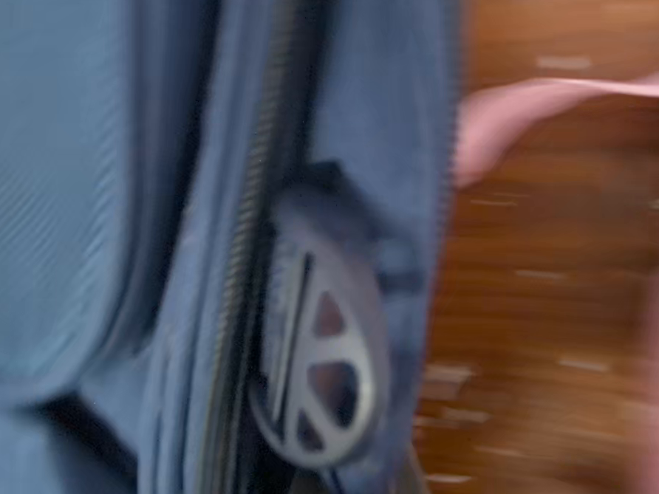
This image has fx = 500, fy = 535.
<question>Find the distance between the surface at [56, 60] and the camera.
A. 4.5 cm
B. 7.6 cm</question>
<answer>B</answer>
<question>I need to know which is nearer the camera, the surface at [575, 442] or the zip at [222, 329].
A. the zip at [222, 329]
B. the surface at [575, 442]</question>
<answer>A</answer>
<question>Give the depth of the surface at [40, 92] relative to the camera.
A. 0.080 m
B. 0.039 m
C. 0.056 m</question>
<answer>A</answer>
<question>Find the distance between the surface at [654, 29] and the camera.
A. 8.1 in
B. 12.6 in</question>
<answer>A</answer>
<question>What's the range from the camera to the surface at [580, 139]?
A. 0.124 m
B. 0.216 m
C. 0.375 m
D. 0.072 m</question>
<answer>B</answer>
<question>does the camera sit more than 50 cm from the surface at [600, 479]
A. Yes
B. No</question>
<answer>B</answer>
